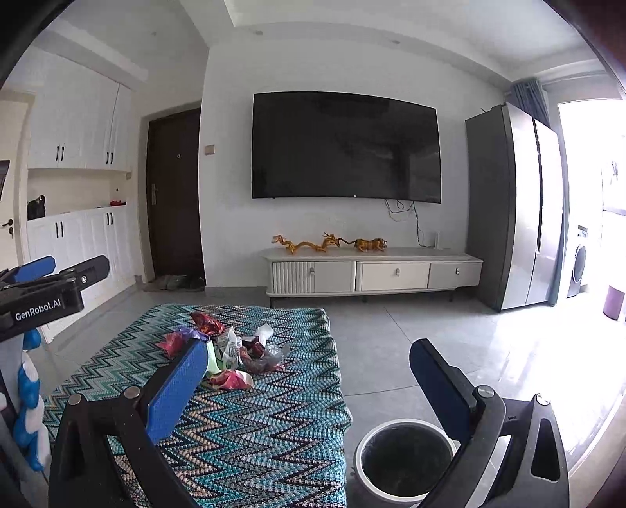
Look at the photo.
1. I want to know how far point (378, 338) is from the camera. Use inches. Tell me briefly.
Measured from the camera, point (378, 338) is 54.3 inches away.
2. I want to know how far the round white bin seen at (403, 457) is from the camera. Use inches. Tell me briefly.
Measured from the camera, the round white bin seen at (403, 457) is 19.6 inches away.
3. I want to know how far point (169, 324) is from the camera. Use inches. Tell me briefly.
Measured from the camera, point (169, 324) is 23.1 inches away.
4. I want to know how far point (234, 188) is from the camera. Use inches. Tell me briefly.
Measured from the camera, point (234, 188) is 70.1 inches away.
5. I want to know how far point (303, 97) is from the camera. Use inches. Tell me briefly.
Measured from the camera, point (303, 97) is 60.3 inches away.
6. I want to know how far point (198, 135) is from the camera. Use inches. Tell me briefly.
Measured from the camera, point (198, 135) is 84.5 inches away.
